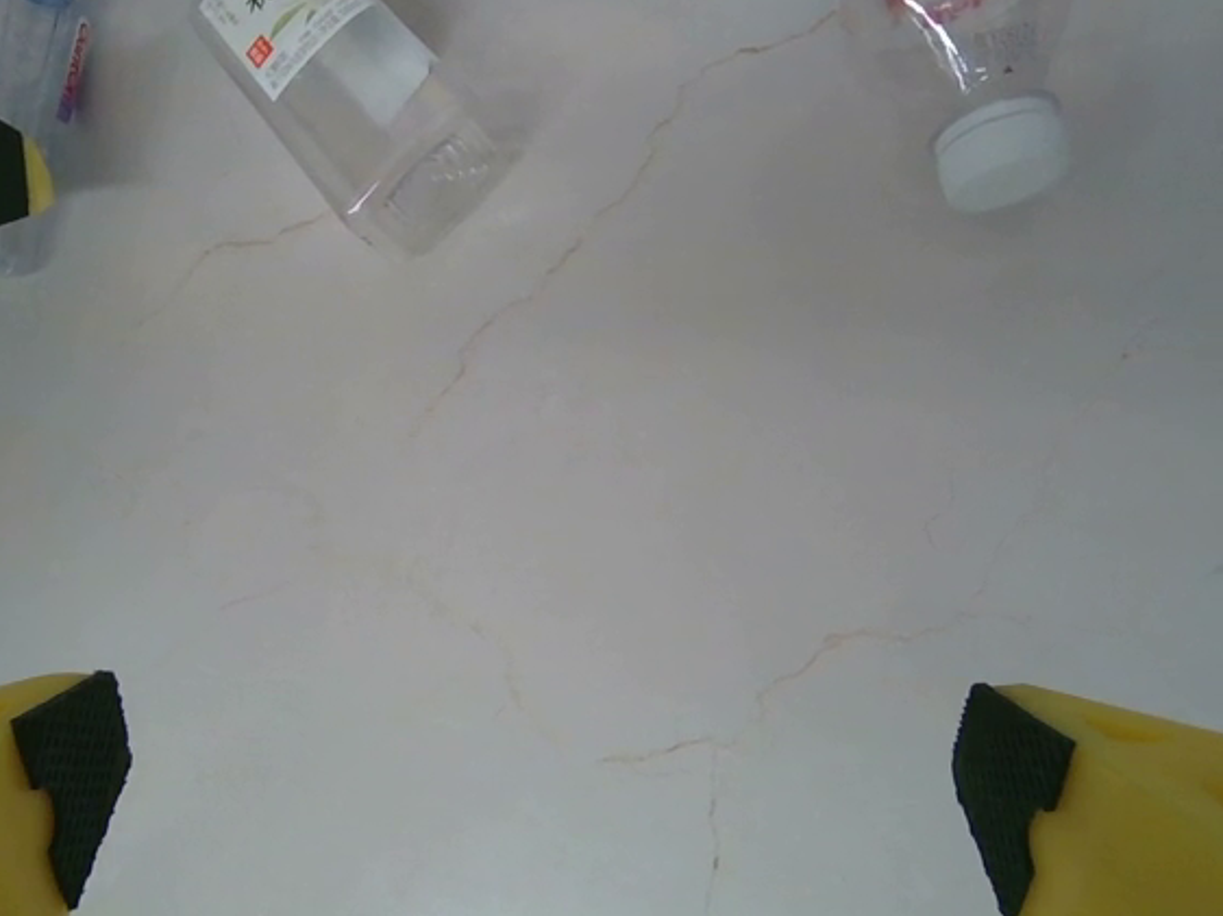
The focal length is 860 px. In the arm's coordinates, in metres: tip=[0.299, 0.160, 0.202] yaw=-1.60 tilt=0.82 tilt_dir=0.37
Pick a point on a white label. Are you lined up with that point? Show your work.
White label: pixel (283, 1)
Going straight down, the gripper lands at: (778, 679)
Error right in the image ≈ -0.170 m
Error up in the image ≈ 0.264 m
Image right, in the arm's axes = (cos(yaw), sin(yaw)) = (cos(-1.60), sin(-1.60)) = (-0.029, -1.000)
Image up, in the arm's axes = (-sin(yaw), cos(yaw)) = (1.000, -0.029)
Move = error right * image right + error up * image up = -0.170 * (-0.029, -1.000) + 0.264 * (1.000, -0.029) = (0.269, 0.162) m
New position = tip + move = (0.299, 0.160) + (0.269, 0.162) = (0.568, 0.322) m
Distance to move = sqrt(0.269^2 + 0.162^2) = 0.314 m
Lined up (within 0.02 m)? 0.314 >= 0.02, so no
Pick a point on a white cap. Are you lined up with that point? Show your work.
White cap: pixel (1004, 153)
Going straight down, the gripper lands at: (778, 679)
Error right in the image ≈ 0.075 m
Error up in the image ≈ 0.137 m
Image right, in the arm's axes = (cos(yaw), sin(yaw)) = (cos(-1.60), sin(-1.60)) = (-0.029, -1.000)
Image up, in the arm's axes = (-sin(yaw), cos(yaw)) = (1.000, -0.029)
Move = error right * image right + error up * image up = 0.075 * (-0.029, -1.000) + 0.137 * (1.000, -0.029) = (0.135, -0.079) m
New position = tip + move = (0.299, 0.160) + (0.135, -0.079) = (0.434, 0.081) m
Distance to move = sqrt(0.135^2 + (-0.079)^2) = 0.156 m
Lined up (within 0.02 m)? 0.156 >= 0.02, so no
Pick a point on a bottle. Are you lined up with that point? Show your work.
Bottle: pixel (351, 90)
Going straight down, the gripper lands at: (778, 679)
Error right in the image ≈ -0.136 m
Error up in the image ≈ 0.215 m
Image right, in the arm's axes = (cos(yaw), sin(yaw)) = (cos(-1.60), sin(-1.60)) = (-0.029, -1.000)
Image up, in the arm's axes = (-sin(yaw), cos(yaw)) = (1.000, -0.029)
Move = error right * image right + error up * image up = -0.136 * (-0.029, -1.000) + 0.215 * (1.000, -0.029) = (0.219, 0.130) m
New position = tip + move = (0.299, 0.160) + (0.219, 0.130) = (0.518, 0.290) m
Distance to move = sqrt(0.219^2 + 0.130^2) = 0.255 m
Lined up (within 0.02 m)? 0.255 >= 0.02, so no
